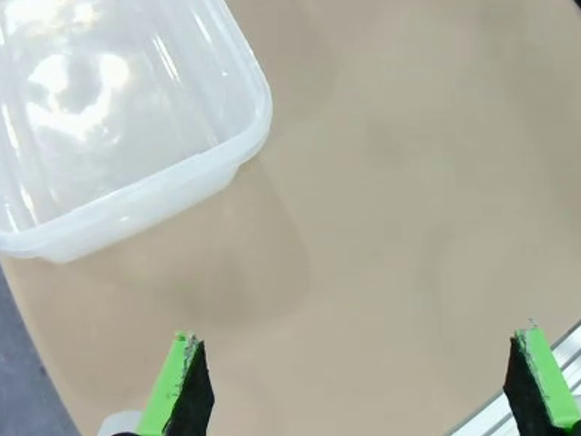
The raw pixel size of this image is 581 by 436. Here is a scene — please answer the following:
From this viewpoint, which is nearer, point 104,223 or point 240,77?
point 104,223

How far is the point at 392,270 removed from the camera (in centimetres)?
43.8

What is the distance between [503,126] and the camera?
1.662 ft

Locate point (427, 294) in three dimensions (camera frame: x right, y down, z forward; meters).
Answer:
(0.113, 0.064, 0.435)

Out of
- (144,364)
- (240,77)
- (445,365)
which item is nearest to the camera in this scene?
(240,77)

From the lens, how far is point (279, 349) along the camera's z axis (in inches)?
15.87

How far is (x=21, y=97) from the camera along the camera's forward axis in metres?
0.429

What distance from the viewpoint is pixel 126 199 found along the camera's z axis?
12.03 inches

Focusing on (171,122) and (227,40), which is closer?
(227,40)

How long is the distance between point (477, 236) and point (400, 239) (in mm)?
75

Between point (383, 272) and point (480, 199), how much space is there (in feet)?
0.403

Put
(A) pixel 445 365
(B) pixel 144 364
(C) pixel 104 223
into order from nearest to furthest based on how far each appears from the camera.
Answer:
1. (C) pixel 104 223
2. (B) pixel 144 364
3. (A) pixel 445 365

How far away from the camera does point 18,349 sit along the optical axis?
3.668ft

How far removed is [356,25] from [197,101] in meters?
0.184

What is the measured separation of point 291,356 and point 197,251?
0.109 m

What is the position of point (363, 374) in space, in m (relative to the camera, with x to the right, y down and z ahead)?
(0.055, 0.122, 0.405)

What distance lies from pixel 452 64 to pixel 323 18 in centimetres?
14.1

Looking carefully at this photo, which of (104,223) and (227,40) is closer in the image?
(104,223)

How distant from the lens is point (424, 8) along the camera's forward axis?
0.545 metres

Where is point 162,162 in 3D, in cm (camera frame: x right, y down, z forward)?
(-10.6, -4.5, 43.5)

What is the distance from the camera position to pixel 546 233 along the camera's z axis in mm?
474

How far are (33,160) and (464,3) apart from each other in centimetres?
47.8

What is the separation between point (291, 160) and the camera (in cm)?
45.7
